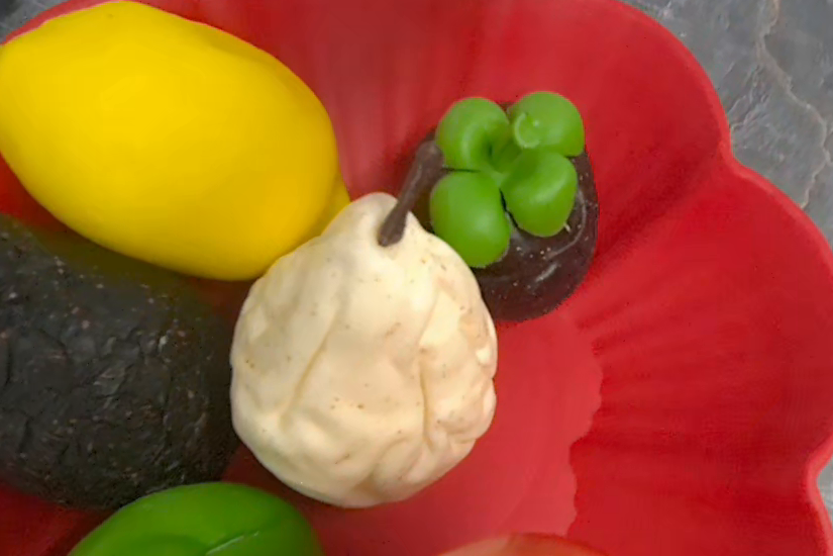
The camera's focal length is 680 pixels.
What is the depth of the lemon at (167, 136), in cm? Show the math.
Real size ≈ 5.7 cm
Opposite edges: (127, 255), (205, 24)
Size in the image = √((205 − 127)² + (255 − 24)²) = 244 px
Distance = focal length × real size ÷ size in the image = 680 × 5.7 ÷ 244 = 15.9 cm
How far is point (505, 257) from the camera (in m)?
0.18
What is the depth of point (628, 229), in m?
0.22
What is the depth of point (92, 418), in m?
0.15
